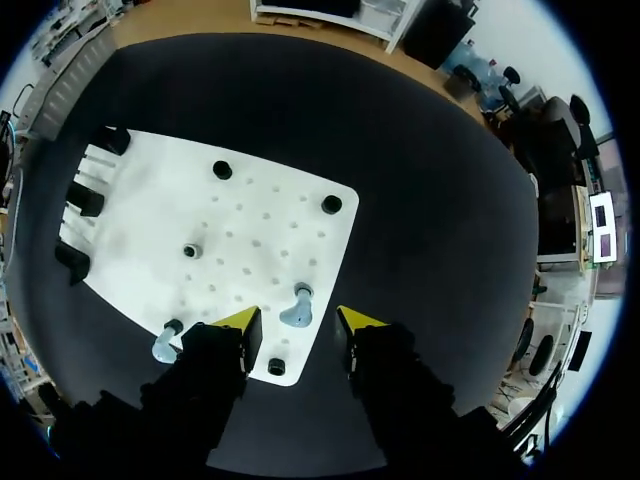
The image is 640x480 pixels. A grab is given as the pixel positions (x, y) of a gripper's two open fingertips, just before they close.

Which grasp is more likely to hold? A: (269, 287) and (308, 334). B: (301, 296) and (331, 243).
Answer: A

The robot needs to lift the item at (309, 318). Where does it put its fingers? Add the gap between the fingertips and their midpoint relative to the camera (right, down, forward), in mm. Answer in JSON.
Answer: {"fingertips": [[281, 283], [315, 324]], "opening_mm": 36, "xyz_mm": [-5, 47, 133]}

